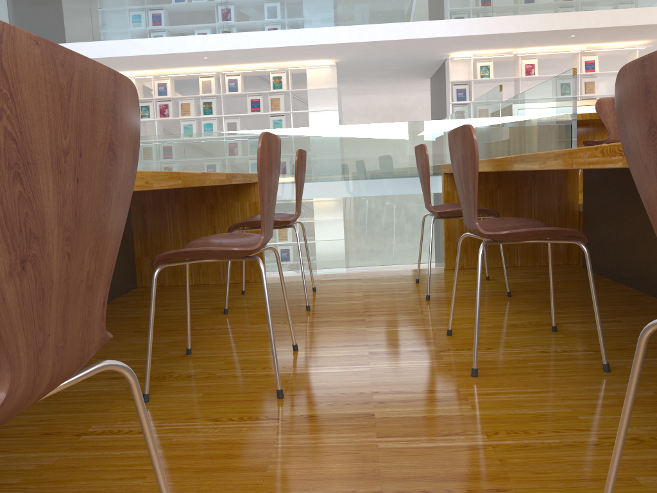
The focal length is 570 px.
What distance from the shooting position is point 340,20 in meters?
7.71

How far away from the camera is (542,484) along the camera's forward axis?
1026 mm

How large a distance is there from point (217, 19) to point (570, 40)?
5.00 m

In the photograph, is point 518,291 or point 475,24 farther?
point 475,24

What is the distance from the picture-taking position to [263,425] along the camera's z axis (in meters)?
1.33

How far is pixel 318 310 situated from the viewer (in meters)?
2.45

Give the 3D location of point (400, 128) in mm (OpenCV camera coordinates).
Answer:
(987, -1633, 7849)

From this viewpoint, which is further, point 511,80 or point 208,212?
point 511,80

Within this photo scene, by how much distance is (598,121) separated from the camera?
4615 mm

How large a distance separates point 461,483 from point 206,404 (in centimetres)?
70

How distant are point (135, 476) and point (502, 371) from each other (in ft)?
3.27

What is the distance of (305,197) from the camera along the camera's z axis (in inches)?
129

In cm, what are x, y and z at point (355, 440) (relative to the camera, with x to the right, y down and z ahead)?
(6, 42, 123)

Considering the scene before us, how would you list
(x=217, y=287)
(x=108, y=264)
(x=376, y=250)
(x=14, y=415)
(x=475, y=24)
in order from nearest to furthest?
(x=14, y=415) → (x=108, y=264) → (x=217, y=287) → (x=376, y=250) → (x=475, y=24)

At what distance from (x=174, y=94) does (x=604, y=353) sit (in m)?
8.72

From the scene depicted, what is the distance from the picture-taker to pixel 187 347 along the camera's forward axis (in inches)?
75.2

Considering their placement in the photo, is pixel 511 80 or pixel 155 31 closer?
pixel 155 31

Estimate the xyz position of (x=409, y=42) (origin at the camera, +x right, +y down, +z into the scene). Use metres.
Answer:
(1.11, -2.79, 7.78)

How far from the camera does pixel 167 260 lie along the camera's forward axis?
5.40ft

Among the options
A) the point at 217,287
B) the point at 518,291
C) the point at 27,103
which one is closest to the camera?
the point at 27,103

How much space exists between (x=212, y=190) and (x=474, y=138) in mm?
1921

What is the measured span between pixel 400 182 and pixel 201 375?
6.32 ft

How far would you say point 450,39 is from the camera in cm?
775
